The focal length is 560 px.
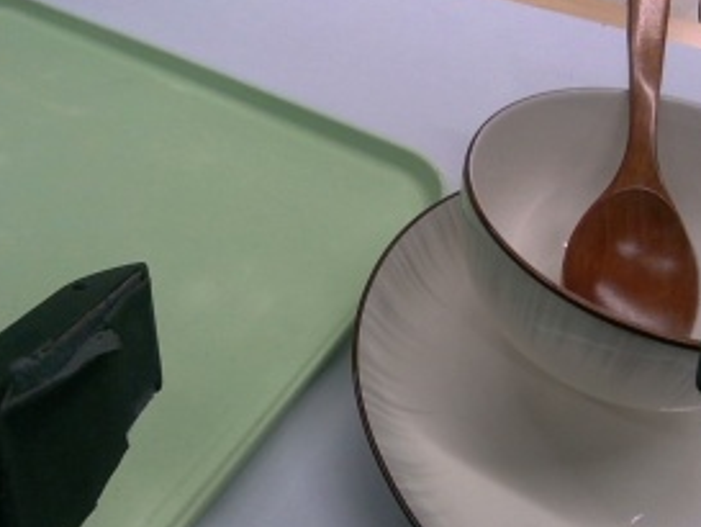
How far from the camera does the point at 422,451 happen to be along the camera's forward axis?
6.59 inches

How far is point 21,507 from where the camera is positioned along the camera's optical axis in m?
0.061

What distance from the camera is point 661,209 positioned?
7.13 inches

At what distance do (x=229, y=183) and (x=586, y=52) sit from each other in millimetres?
256

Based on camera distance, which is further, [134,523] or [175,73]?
[175,73]

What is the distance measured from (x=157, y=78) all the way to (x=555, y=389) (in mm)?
276

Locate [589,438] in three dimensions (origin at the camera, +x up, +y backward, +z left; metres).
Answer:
(-0.056, -0.176, -0.077)

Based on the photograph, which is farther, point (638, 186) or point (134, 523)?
point (638, 186)

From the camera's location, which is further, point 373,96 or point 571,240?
point 373,96

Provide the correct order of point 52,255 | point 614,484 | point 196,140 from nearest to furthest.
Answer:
point 614,484 → point 52,255 → point 196,140

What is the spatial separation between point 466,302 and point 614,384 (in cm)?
7.5

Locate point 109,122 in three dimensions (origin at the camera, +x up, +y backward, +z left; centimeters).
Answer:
(7.5, -29.9, 12.7)

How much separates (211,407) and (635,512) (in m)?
0.133

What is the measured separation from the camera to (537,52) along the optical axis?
0.361 m

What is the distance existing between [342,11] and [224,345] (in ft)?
0.951

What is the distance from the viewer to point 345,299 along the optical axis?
8.63 inches

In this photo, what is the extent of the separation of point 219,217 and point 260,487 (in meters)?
0.121

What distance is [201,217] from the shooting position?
25.2 centimetres

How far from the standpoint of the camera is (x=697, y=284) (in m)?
0.169

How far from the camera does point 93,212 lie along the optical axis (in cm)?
25.3

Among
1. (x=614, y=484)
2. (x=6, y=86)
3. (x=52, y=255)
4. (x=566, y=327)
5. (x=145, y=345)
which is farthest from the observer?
(x=6, y=86)

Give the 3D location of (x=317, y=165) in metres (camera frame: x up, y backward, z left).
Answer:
(0.048, -0.276, 0.016)

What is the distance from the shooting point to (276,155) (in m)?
0.281
